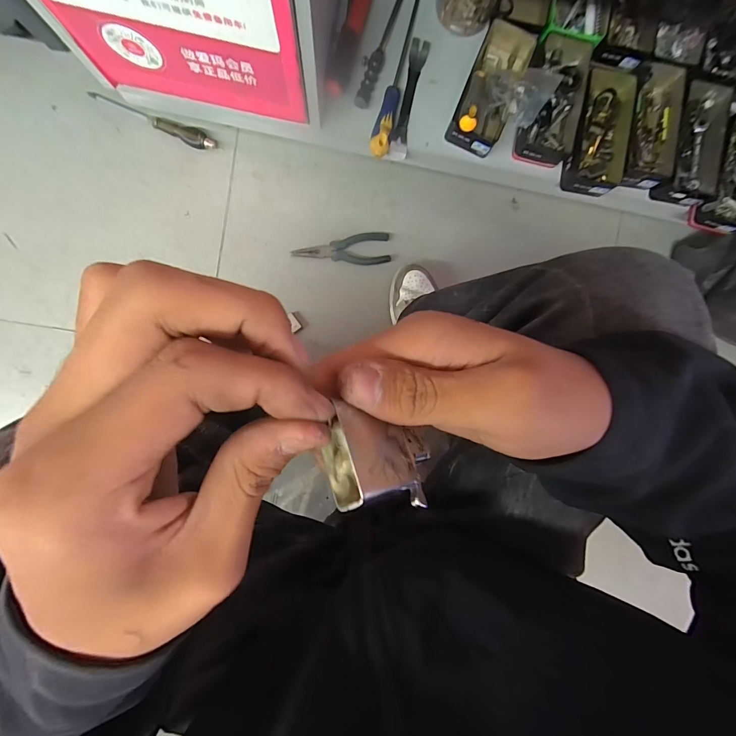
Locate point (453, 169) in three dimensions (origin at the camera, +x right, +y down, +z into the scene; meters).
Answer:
(0.162, -0.379, 0.671)

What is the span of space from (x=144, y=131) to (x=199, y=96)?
0.192m

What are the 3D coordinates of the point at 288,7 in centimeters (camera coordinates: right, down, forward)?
(-9.0, -41.2, 40.2)

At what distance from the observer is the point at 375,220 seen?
0.731 m

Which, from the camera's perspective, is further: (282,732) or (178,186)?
(178,186)

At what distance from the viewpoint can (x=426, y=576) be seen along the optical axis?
23.9 centimetres

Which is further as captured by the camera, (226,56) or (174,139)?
(174,139)

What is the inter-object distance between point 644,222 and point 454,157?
1.456 ft

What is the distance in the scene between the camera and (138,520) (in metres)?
0.088

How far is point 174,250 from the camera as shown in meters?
0.697

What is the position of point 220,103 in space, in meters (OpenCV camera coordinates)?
(-0.241, -0.434, 0.577)

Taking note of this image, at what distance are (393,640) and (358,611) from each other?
2.8cm

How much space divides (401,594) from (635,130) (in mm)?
853

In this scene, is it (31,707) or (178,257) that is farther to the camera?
(178,257)

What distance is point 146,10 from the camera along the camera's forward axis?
1.437 feet

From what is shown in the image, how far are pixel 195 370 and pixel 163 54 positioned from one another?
2.201 feet

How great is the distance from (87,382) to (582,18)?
0.962 m

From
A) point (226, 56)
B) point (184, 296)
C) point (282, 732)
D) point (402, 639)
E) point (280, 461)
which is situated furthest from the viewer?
point (226, 56)

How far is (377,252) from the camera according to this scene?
0.709 metres

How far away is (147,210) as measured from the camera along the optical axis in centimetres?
69.6

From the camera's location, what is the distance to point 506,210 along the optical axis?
742 mm

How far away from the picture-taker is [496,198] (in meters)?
0.742

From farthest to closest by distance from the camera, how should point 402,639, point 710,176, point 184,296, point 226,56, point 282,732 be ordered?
point 710,176 > point 226,56 > point 402,639 > point 282,732 > point 184,296
